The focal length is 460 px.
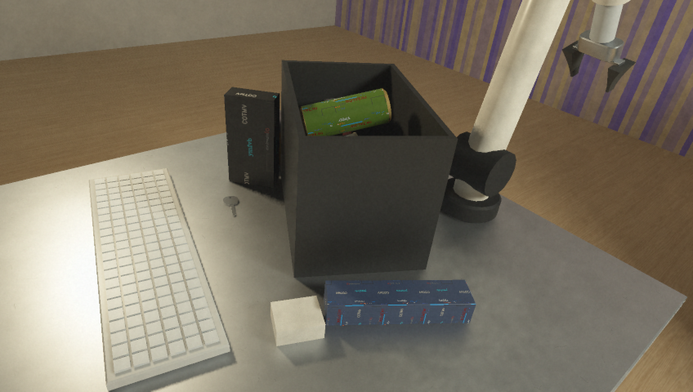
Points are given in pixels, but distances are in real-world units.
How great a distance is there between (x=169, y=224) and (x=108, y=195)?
0.465 ft

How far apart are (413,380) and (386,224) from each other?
0.203 m

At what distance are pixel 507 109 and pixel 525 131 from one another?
7.073 ft

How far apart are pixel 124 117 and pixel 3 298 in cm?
203.6

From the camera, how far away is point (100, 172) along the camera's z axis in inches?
33.03

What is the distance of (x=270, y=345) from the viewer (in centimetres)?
55.4

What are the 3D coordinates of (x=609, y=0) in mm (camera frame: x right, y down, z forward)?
(456, -340, 795)

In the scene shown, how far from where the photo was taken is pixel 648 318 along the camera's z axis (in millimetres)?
650

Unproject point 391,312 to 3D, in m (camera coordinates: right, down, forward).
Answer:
(0.058, 0.149, 0.585)

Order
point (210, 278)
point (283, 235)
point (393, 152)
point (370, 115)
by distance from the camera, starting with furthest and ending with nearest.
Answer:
1. point (283, 235)
2. point (370, 115)
3. point (210, 278)
4. point (393, 152)

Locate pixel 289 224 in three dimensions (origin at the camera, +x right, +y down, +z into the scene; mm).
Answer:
(-87, 43, 704)

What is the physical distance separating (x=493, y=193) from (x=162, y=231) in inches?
21.39

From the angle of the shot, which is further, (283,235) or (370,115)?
(283,235)

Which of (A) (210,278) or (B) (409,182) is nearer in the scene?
(B) (409,182)

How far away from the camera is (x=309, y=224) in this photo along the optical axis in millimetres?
608

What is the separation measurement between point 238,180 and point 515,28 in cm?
53.2

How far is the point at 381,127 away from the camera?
0.877 m

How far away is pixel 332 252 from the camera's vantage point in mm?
642

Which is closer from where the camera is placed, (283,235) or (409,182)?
(409,182)

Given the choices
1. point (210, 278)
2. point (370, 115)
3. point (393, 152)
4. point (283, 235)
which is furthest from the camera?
point (283, 235)

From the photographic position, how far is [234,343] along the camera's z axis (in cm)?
55.2

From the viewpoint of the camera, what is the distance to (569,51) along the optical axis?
0.931m

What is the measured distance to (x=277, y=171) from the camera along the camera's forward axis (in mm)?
857
